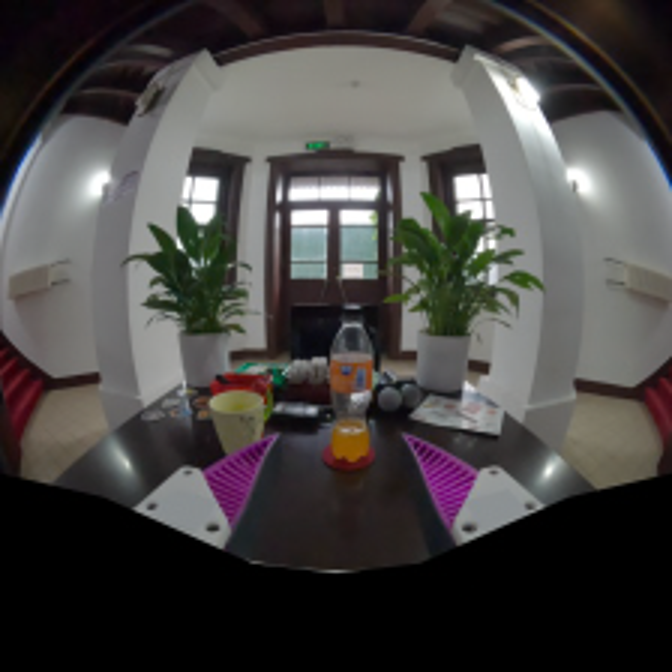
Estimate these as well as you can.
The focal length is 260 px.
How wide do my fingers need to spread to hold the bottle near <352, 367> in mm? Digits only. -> 55
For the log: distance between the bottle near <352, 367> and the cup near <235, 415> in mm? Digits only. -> 191
